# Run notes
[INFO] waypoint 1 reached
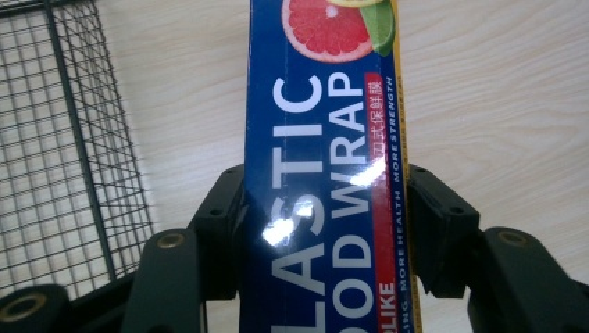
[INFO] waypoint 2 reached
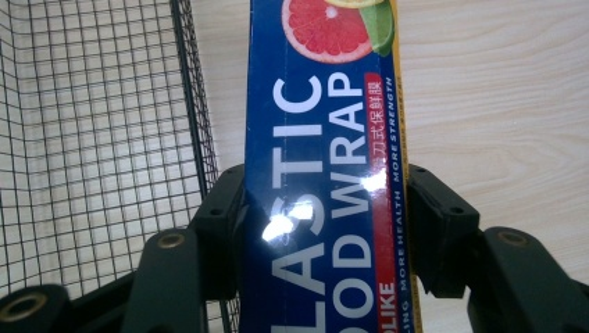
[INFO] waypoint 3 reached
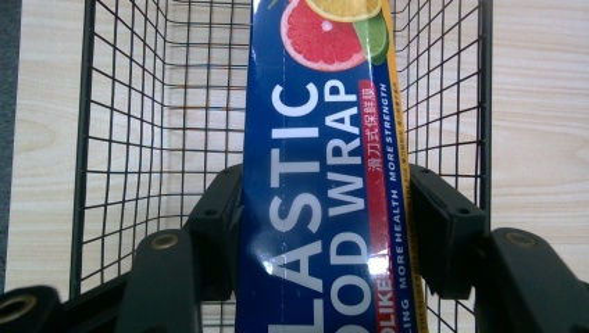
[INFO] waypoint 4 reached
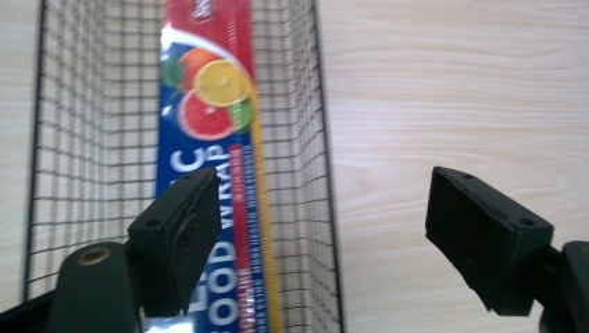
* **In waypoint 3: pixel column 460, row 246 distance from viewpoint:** 70 millimeters
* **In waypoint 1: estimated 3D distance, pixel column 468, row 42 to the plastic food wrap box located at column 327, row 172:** 269 millimeters
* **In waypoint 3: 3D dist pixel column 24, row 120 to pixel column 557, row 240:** 340 millimeters
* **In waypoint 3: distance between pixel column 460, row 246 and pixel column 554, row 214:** 184 millimeters
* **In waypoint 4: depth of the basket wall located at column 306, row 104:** 255 millimeters
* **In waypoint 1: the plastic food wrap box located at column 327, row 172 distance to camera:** 85 millimeters
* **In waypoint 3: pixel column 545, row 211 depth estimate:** 196 millimeters
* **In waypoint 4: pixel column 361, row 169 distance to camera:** 255 millimeters
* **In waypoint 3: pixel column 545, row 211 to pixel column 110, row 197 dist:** 275 millimeters
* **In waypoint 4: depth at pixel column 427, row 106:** 277 millimeters
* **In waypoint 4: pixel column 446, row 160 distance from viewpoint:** 272 millimeters
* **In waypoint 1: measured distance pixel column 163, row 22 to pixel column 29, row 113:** 127 millimeters
